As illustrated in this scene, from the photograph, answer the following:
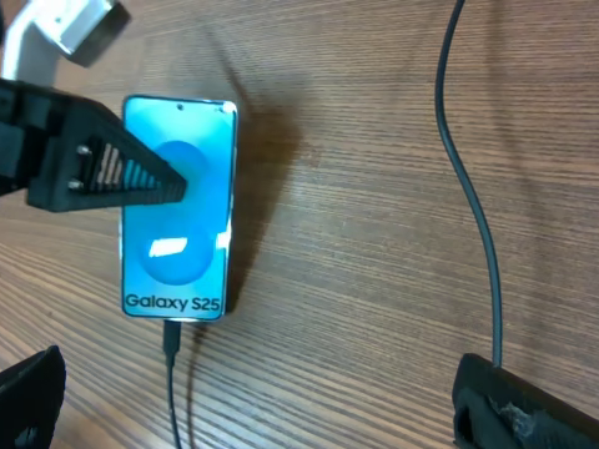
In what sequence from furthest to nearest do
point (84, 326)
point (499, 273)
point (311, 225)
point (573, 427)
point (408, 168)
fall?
point (84, 326), point (311, 225), point (408, 168), point (499, 273), point (573, 427)

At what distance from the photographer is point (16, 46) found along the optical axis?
7.81 inches

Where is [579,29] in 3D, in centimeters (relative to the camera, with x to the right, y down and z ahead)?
(14.1, -9.9, 21.9)

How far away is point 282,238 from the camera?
27.1 cm

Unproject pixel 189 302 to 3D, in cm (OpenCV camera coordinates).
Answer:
(-7.3, 5.1, 25.9)

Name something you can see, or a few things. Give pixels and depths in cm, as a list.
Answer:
- screen (164,231): 25.0 cm
- phone (191,231): 25.2 cm

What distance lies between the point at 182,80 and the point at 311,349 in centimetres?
23.6

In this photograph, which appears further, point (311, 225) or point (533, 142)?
point (311, 225)

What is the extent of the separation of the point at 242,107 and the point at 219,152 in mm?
70

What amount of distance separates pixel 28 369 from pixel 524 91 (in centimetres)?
24.9

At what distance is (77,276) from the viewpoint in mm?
350

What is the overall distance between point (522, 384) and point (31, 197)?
234mm

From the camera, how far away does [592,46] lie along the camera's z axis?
215 millimetres

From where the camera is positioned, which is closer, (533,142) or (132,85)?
(533,142)

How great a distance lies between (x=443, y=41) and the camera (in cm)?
24.4

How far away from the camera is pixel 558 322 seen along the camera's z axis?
0.21 metres

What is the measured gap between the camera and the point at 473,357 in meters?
0.09

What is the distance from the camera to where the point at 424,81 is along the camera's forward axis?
0.809 feet
